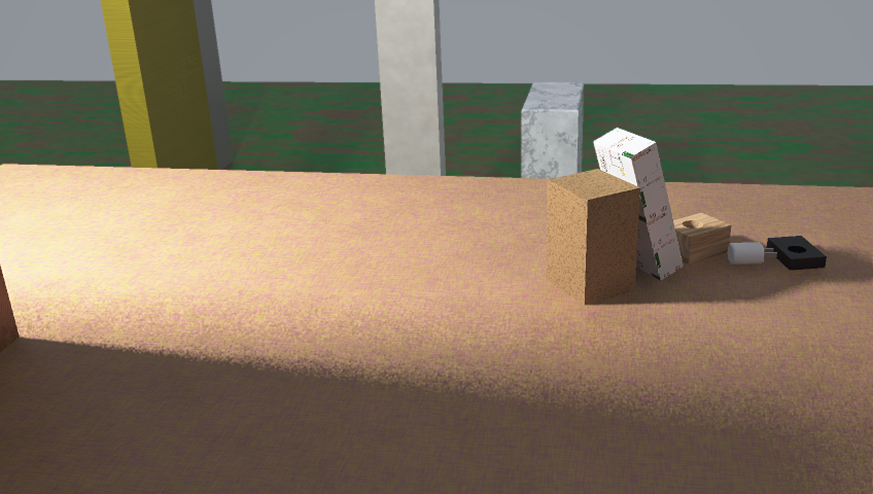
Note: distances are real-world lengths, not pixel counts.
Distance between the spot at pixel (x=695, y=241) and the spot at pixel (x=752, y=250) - 67 mm
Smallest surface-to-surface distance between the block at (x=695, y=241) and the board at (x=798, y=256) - 49 mm
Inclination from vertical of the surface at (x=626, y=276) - 0 deg
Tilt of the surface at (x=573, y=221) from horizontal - 90 deg
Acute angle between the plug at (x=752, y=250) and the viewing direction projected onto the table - 88 deg
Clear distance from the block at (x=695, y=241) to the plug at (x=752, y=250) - 13 mm
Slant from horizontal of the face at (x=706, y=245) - 90 deg
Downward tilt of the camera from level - 24 deg
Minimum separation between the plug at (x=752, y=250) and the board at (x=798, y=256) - 6 mm
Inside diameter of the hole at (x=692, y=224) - 26 mm
